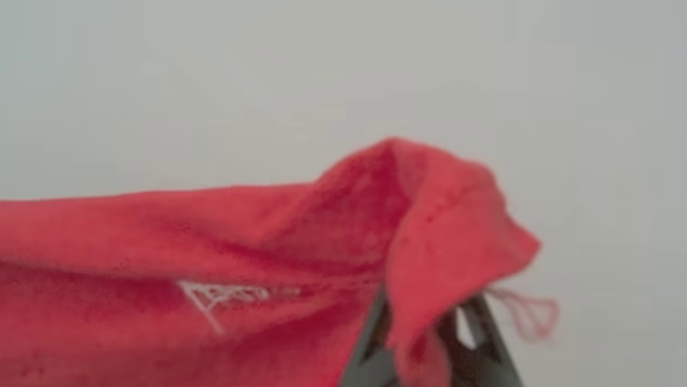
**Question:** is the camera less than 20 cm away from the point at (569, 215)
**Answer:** no

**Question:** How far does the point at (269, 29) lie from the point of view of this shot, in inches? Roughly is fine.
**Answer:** 17 in

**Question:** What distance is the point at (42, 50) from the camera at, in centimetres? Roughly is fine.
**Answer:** 49 cm

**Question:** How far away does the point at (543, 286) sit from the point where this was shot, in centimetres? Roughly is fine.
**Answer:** 40 cm

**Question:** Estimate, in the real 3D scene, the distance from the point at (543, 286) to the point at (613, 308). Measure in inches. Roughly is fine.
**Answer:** 2 in

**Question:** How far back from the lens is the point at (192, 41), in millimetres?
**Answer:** 443 mm

